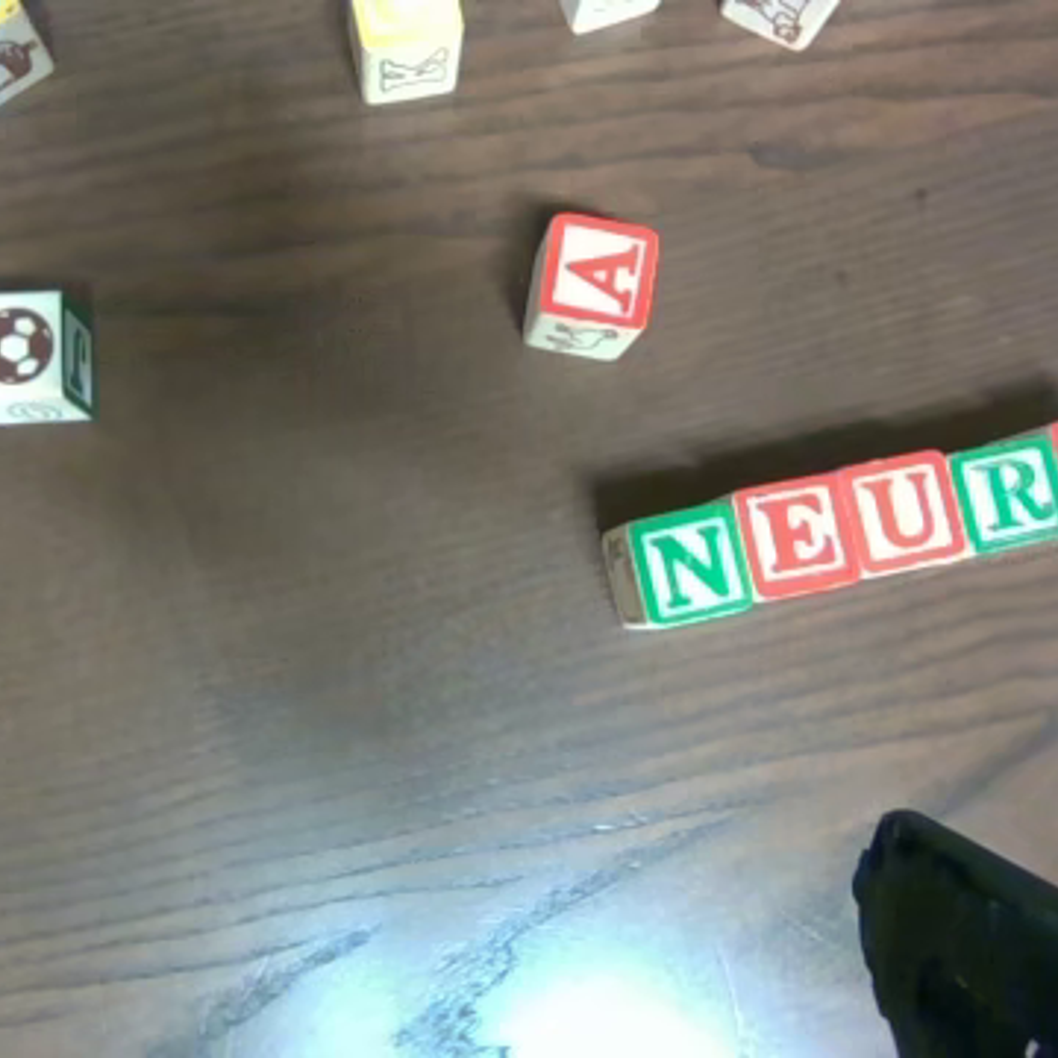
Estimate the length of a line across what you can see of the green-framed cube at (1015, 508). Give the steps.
Physical size ≈ 2.8 cm
Edges: (1000, 445), (1024, 545)
Size in the image = √((1024 − 1000)² + (545 − 445)²) = 103 px
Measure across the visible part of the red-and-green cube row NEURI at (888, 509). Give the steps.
Physical size ≈ 3.0 cm
Edges: (878, 462), (903, 571)
Size in the image = √((903 − 878)² + (571 − 462)²) = 112 px
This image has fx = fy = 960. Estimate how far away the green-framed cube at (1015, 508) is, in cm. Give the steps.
Distance from the camera = focal length × physical size / size in the image = 960 × 2.8 / 103 = 26.1 cm
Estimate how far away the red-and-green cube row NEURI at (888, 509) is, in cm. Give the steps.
Distance from the camera = focal length × physical size / size in the image = 960 × 3.0 / 112 = 25.7 cm
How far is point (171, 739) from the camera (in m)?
0.275
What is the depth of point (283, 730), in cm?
27.6
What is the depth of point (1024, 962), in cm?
6.8
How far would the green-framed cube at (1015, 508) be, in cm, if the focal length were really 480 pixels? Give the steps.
Distance from the camera = focal length × physical size / size in the image = 480 × 2.8 / 103 = 13.0 cm
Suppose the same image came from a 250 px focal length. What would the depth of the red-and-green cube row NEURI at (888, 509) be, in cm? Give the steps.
Distance from the camera = focal length × physical size / size in the image = 250 × 3.0 / 112 = 6.7 cm
